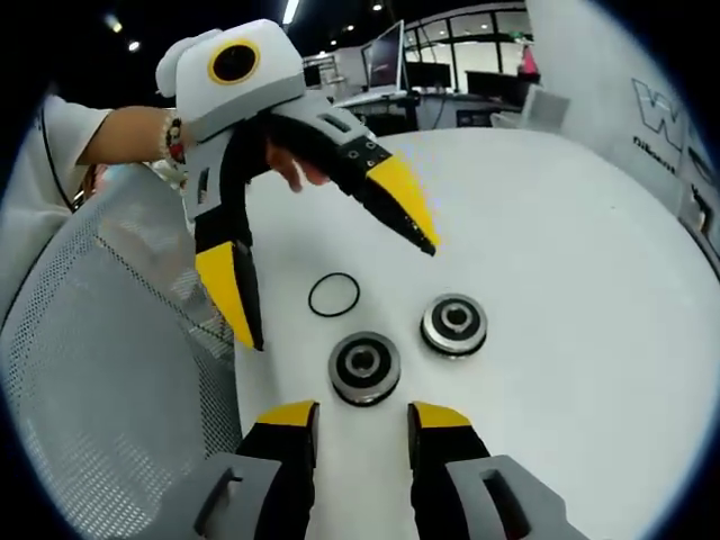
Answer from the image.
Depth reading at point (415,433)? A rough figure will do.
8 cm.
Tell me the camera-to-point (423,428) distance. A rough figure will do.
8 cm.
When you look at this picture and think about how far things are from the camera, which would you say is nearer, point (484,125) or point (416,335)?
Point (416,335).
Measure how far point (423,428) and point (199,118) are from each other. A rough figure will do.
18 cm.
